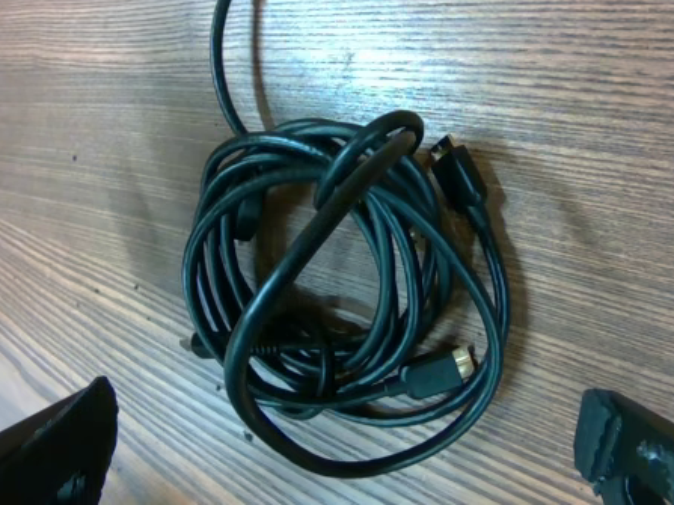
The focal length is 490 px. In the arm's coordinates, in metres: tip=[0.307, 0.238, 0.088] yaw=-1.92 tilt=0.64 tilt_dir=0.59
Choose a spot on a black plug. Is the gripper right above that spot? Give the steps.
Black plug: at (454, 168)
Going straight down, the gripper lands at: (481, 320)
Gap right in the image ≈ -0.012 m
Gap up in the image ≈ 0.052 m
Image right, in the arm's axes = (cos(yaw), sin(yaw)) = (cos(-1.92), sin(-1.92)) = (-0.342, -0.940)
Image up, in the arm's axes = (-sin(yaw), cos(yaw)) = (0.940, -0.342)
Move = gap right · image right + gap up · image up = -0.012 · (-0.342, -0.940) + 0.052 · (0.940, -0.342) = (0.053, -0.007) m
New position = tip + move = (0.307, 0.238) + (0.053, -0.007) = (0.360, 0.231) m
Distance to move = √(0.053² + (-0.007)²) = 0.053 m
Lined up (within 0.02 m)? 0.053 ≥ 0.02, so no
